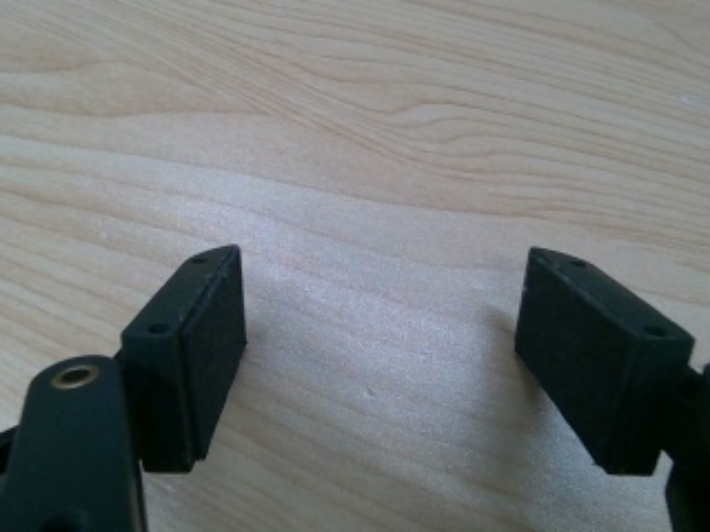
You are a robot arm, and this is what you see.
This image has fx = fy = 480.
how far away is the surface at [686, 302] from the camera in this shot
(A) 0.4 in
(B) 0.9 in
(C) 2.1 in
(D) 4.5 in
(D)

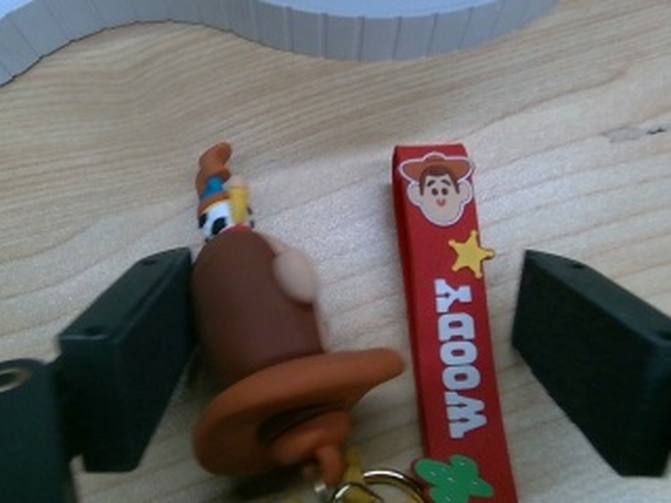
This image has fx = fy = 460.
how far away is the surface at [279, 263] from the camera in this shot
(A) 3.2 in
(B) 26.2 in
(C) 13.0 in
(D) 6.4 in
(A)

